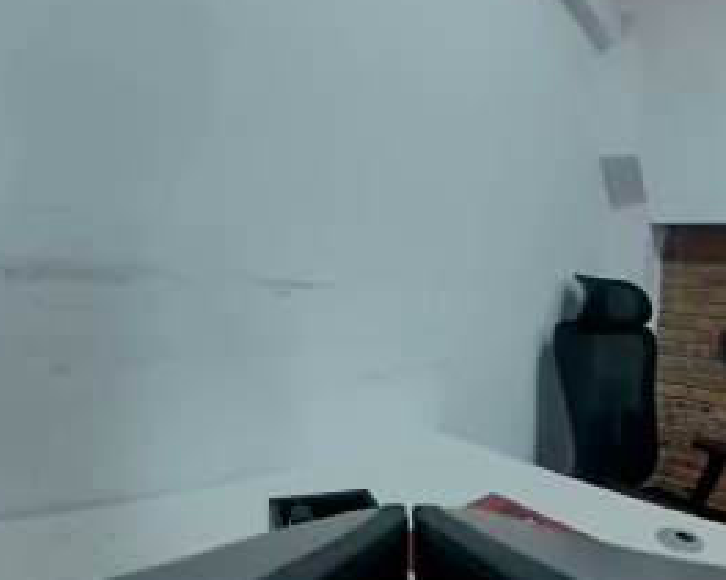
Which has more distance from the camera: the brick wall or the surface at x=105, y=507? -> brick wall
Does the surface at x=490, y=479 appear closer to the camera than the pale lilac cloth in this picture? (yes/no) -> No pale lilac cloth visible.
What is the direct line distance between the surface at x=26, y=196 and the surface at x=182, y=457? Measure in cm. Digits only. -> 35.8
